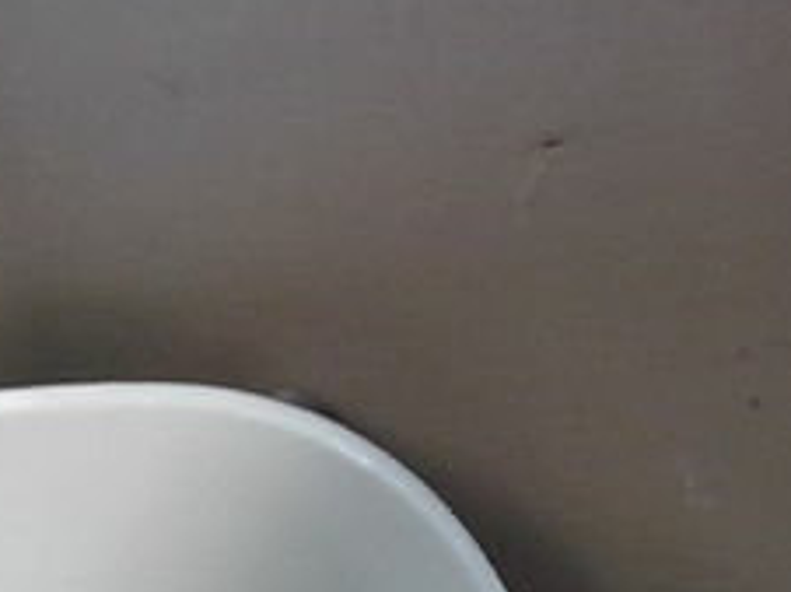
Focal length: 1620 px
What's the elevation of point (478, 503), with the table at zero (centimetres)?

0 cm

